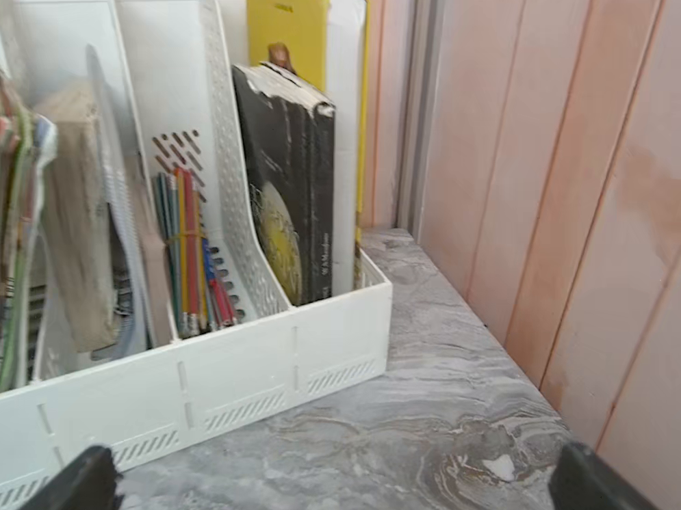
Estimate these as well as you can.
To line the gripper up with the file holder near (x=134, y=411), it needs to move 13.2 cm to the left.
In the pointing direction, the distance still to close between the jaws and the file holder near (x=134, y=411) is 14.3 cm.
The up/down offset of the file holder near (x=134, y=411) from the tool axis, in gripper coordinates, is 14.6 cm down.
